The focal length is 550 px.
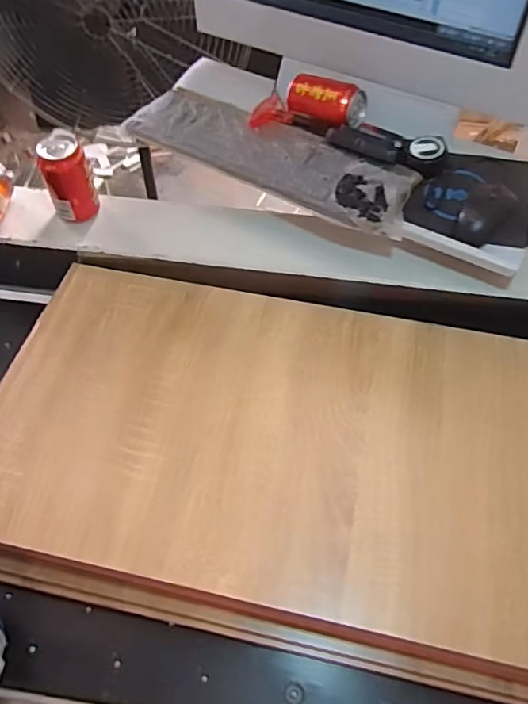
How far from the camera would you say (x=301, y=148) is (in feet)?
2.670

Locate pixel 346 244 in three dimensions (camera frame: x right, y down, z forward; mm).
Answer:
(122, -159, 817)

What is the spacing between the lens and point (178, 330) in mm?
752

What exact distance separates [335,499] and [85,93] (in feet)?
4.242

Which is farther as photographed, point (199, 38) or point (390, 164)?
point (199, 38)

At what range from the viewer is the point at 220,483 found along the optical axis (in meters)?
0.629

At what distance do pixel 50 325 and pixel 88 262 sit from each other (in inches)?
4.97

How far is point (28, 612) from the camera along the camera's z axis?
0.636m

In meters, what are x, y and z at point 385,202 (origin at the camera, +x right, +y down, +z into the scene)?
(0.161, -0.198, 0.734)

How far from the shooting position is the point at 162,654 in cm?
62.0

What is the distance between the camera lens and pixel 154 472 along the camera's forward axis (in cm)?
63.2

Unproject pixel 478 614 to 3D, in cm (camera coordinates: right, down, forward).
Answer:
(21.3, 26.1, 55.0)

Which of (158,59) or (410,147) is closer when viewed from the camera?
(410,147)

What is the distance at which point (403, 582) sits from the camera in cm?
57.0

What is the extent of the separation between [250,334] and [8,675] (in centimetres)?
48.1

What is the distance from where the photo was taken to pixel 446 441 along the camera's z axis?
0.653 meters

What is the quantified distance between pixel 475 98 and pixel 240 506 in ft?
2.672

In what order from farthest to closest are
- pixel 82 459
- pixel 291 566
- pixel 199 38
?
pixel 199 38 > pixel 82 459 > pixel 291 566

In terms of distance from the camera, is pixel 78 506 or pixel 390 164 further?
pixel 390 164

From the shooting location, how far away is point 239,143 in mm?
811

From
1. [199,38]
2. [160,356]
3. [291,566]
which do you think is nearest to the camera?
[291,566]

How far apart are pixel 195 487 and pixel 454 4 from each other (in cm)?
69.2

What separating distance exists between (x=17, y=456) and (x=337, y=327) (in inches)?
16.96
